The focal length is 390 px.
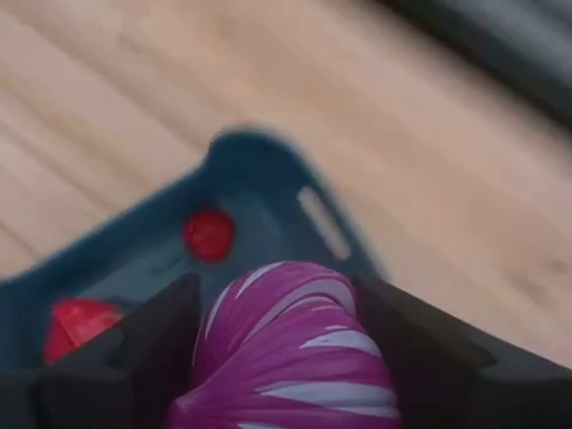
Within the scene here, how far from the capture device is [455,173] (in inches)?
8.76

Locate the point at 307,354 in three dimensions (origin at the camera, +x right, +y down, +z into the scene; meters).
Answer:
(0.004, 0.027, 0.077)

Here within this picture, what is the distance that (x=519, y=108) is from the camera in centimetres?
23.4

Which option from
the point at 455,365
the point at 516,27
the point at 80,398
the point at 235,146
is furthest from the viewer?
the point at 516,27

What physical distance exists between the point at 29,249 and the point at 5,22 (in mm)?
130

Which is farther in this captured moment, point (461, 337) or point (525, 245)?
point (525, 245)

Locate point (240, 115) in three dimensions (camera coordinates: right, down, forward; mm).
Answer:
(-25, -54, 213)

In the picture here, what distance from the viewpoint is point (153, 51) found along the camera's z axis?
0.213 m

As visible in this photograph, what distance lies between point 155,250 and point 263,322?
0.121 metres

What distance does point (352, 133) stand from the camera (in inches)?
8.62

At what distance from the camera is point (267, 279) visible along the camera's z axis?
0.091m

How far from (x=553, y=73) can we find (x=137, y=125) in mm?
227

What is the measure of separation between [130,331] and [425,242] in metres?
0.177

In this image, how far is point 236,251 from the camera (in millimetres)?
191

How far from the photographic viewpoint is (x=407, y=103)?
8.91 inches

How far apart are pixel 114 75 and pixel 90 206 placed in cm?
7.4

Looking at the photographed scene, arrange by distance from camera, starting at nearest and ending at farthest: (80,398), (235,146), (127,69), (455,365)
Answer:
(80,398)
(455,365)
(235,146)
(127,69)

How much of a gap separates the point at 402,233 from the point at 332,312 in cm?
13.7

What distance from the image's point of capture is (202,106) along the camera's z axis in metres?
0.211

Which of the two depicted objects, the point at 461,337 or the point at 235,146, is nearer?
the point at 461,337

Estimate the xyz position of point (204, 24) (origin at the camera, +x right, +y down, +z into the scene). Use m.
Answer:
(-0.047, -0.107, 0.219)

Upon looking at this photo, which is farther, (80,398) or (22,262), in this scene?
(22,262)

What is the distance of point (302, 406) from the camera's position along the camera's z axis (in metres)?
0.072
